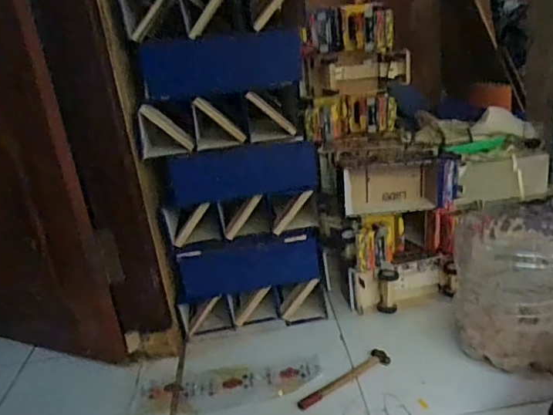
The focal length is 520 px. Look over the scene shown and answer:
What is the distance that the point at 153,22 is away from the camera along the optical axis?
107.9 cm

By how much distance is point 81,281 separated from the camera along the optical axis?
1.241 m

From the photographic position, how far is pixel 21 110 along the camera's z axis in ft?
3.256

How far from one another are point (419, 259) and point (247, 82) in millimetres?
618

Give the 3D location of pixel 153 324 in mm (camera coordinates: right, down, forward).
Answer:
(-284, 272, 1211)

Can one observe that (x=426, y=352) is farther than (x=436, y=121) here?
No

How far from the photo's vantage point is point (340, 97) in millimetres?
1495

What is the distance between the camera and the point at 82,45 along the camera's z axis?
1.007 metres

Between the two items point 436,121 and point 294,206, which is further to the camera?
point 436,121

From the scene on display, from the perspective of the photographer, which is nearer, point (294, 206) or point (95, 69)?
point (95, 69)

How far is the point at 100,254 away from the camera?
119.3 centimetres

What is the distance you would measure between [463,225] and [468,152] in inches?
29.34

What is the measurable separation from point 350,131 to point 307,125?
0.457 ft

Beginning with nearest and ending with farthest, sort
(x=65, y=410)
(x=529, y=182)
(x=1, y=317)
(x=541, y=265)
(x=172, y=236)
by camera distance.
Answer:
(x=541, y=265), (x=65, y=410), (x=172, y=236), (x=1, y=317), (x=529, y=182)

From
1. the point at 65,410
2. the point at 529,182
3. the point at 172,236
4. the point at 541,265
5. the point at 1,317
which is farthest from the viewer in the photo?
the point at 529,182

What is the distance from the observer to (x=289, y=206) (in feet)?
4.153

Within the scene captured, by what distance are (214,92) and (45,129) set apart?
351 mm

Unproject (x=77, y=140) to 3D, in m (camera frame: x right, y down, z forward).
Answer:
(-0.410, -0.138, 1.081)

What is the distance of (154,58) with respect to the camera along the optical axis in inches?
43.46

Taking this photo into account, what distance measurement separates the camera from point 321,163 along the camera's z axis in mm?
1452

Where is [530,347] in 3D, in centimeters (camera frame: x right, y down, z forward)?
(50.9, 28.1, 101.6)

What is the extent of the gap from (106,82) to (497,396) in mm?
990

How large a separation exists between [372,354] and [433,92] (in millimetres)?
1709
